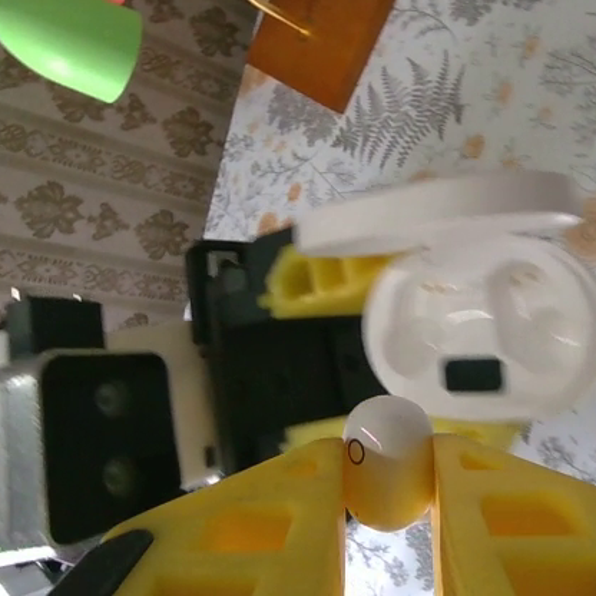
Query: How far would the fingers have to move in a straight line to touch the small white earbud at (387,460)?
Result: 0.7 cm.
